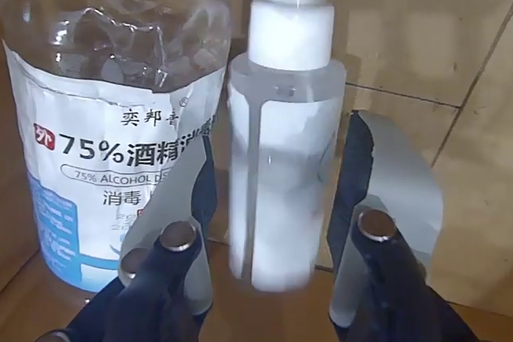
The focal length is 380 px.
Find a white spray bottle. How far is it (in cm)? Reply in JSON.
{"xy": [285, 89], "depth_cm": 9.8}
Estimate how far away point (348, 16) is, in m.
0.131
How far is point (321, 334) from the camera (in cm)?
17.9
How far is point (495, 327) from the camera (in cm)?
18.8
